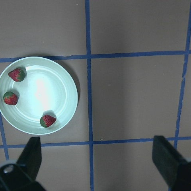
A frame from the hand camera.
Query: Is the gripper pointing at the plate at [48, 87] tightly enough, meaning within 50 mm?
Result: no
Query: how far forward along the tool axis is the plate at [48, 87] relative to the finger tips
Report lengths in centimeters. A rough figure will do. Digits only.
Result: 31
